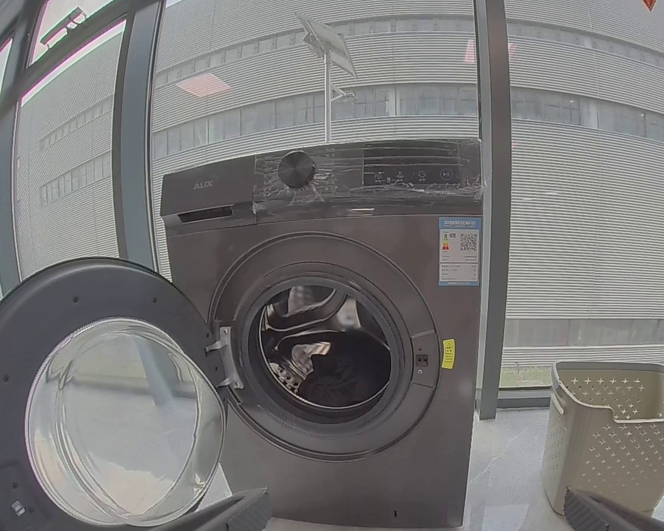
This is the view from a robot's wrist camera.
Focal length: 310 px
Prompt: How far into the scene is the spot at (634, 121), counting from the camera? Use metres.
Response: About 0.785 metres from the camera.

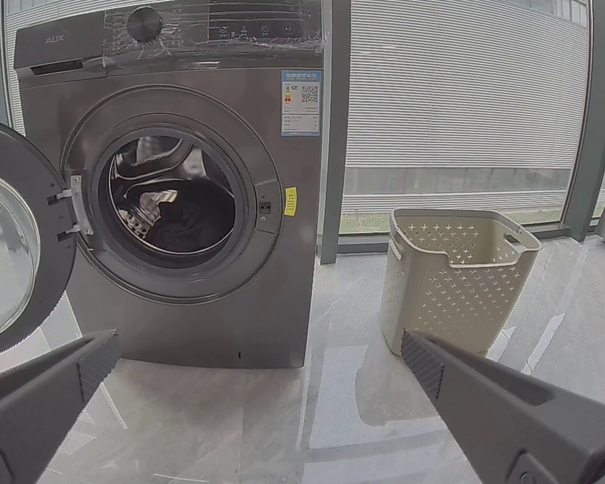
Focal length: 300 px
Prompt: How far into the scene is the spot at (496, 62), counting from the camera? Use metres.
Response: About 0.995 metres from the camera.

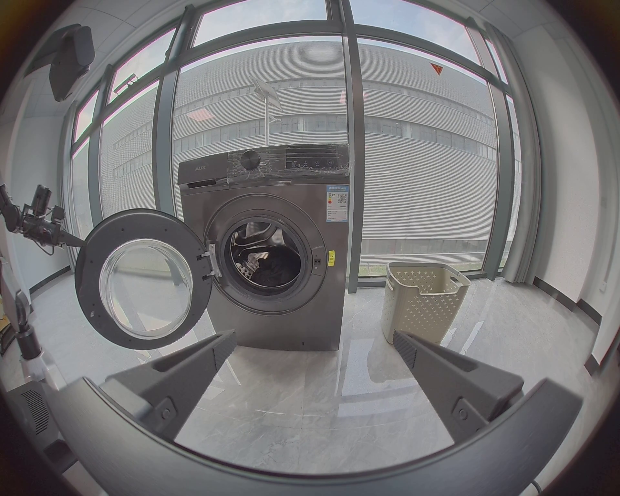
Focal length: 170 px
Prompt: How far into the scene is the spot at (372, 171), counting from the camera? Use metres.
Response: About 0.969 metres from the camera.

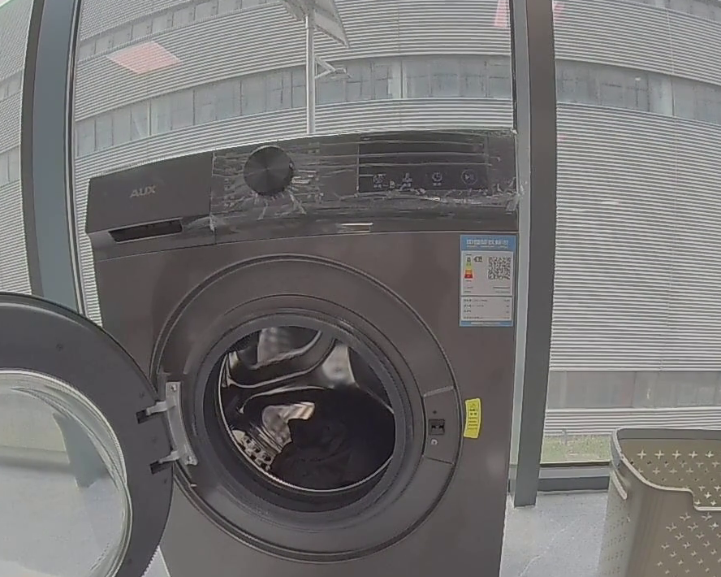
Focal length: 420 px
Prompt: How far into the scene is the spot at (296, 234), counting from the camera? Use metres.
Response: About 0.516 metres from the camera.

